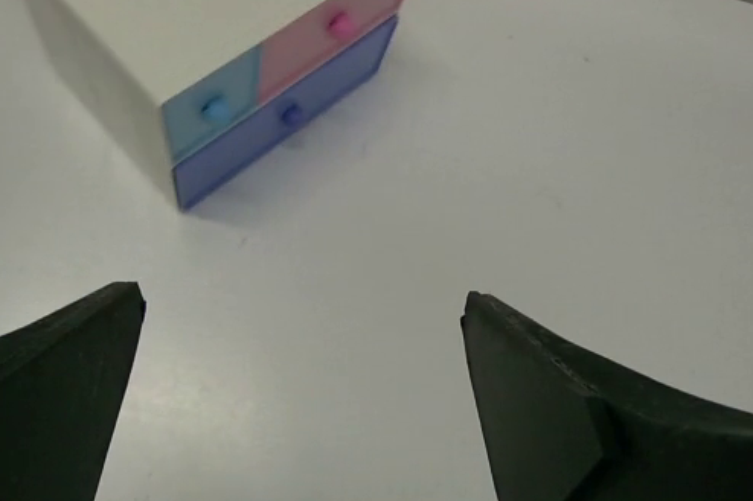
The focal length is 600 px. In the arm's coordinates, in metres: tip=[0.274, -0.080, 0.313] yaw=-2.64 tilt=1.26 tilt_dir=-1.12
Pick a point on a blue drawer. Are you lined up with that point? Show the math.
Blue drawer: at (206, 169)
Going straight down, the gripper lands at: (245, 413)
Error right in the picture ≈ -0.040 m
Error up in the picture ≈ 0.168 m
Picture right, in the arm's axes = (cos(yaw), sin(yaw)) = (cos(-2.64), sin(-2.64)) = (-0.877, -0.481)
Picture up, in the arm's axes = (-sin(yaw), cos(yaw)) = (0.481, -0.877)
Move = error right × picture right + error up × picture up = -0.040 × (-0.877, -0.481) + 0.168 × (0.481, -0.877) = (0.116, -0.128) m
Target = tip + move = (0.274, -0.080) + (0.116, -0.128) = (0.390, -0.208) m
Length of the move = √(0.116² + (-0.128)²) = 0.173 m
Lined up (within 0.02 m)? 0.173 ≥ 0.02, so no
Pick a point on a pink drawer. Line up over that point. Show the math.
Pink drawer: at (345, 17)
Going straight down, the gripper lands at: (245, 413)
Error right in the picture ≈ 0.048 m
Error up in the picture ≈ 0.252 m
Picture right, in the arm's axes = (cos(yaw), sin(yaw)) = (cos(-2.64), sin(-2.64)) = (-0.877, -0.481)
Picture up, in the arm's axes = (-sin(yaw), cos(yaw)) = (0.481, -0.877)
Move = error right × picture right + error up × picture up = 0.048 × (-0.877, -0.481) + 0.252 × (0.481, -0.877) = (0.079, -0.244) m
Target = tip + move = (0.274, -0.080) + (0.079, -0.244) = (0.353, -0.324) m
Length of the move = √(0.079² + (-0.244)²) = 0.256 m
Lined up before the move (within 0.02 m)? 0.256 ≥ 0.02, so no
